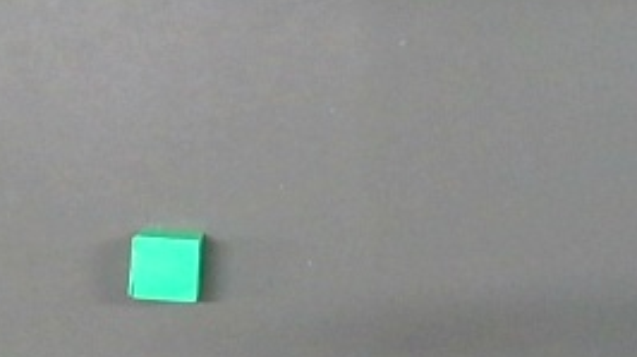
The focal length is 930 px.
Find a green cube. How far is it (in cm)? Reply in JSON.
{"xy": [166, 267], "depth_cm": 53.3}
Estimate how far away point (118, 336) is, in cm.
55.1
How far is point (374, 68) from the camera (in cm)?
52.7
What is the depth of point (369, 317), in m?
0.549
